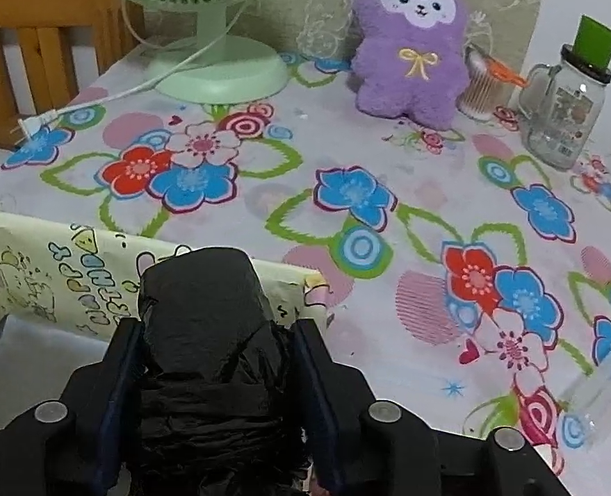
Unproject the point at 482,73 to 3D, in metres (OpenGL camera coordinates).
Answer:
(0.229, 0.207, -0.470)

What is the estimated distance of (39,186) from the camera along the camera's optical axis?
0.312 m

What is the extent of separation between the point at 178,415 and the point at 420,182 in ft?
1.157

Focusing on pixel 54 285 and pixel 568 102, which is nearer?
pixel 54 285

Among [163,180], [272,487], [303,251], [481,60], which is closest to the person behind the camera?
[272,487]

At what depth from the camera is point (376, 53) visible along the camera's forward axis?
1.419 feet

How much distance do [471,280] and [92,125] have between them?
38.0 centimetres

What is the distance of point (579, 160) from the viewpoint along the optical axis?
0.503 meters

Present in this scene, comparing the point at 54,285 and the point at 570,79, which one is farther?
the point at 570,79

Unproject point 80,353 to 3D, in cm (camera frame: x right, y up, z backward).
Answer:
(-12.6, -6.3, -21.7)

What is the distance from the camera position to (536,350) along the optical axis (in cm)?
28.5

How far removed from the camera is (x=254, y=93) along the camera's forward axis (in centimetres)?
44.9

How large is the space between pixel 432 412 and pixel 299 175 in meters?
0.224

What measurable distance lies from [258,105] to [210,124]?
2.61 inches

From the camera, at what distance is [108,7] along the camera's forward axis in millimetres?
484

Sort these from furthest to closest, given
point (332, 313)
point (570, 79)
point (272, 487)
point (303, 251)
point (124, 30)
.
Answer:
point (124, 30) > point (570, 79) > point (303, 251) > point (332, 313) > point (272, 487)

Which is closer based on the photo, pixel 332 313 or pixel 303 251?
pixel 332 313

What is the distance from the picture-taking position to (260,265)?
17.4 centimetres

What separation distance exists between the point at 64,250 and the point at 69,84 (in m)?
0.587

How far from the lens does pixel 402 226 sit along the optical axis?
348mm

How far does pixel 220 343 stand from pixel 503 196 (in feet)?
1.268

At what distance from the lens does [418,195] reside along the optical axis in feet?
1.251

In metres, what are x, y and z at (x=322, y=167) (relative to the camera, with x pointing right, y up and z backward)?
(0.017, 0.073, -0.385)
